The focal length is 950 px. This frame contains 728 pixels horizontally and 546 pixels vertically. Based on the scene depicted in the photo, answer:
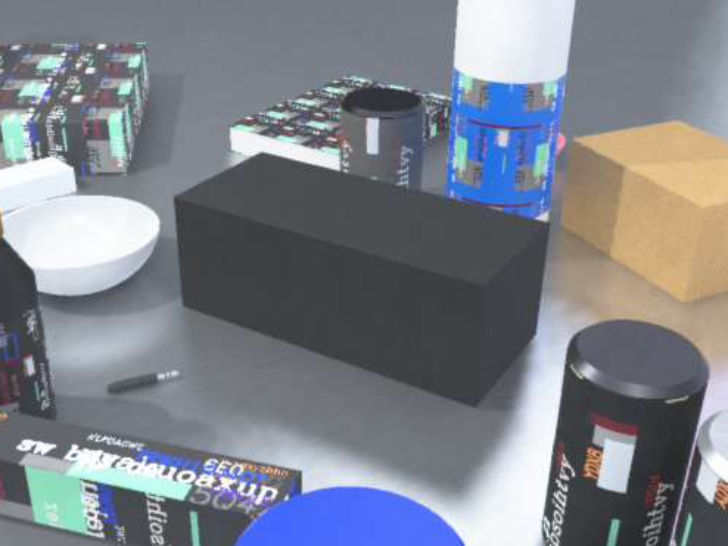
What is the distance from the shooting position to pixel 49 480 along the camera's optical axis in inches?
19.46

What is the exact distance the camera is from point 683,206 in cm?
71.9

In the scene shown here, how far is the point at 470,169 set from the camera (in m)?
0.759

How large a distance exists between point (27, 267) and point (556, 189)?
1.797 feet

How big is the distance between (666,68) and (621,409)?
39.24 inches

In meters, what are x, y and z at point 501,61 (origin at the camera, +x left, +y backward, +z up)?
(-0.102, -0.709, 0.158)

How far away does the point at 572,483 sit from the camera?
1.528ft

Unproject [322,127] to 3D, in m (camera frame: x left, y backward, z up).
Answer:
(0.044, -0.994, 0.152)

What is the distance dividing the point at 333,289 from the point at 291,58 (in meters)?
0.760

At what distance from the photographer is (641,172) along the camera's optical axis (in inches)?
29.78

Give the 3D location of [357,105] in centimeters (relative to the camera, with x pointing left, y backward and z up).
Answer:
(0.6, -80.3, 14.2)

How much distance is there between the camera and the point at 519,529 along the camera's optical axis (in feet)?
1.696

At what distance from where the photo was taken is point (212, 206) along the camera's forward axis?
661 millimetres

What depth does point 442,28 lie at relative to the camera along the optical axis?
58.52 inches

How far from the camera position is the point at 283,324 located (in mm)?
671

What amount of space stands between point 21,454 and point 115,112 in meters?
0.507
